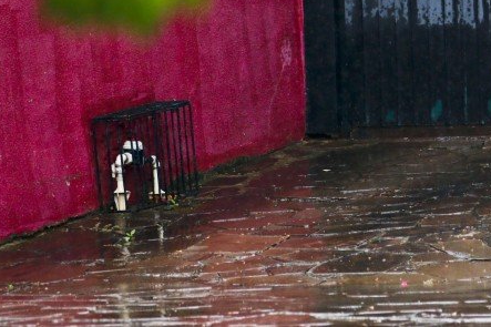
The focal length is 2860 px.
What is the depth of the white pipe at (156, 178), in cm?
1956.2
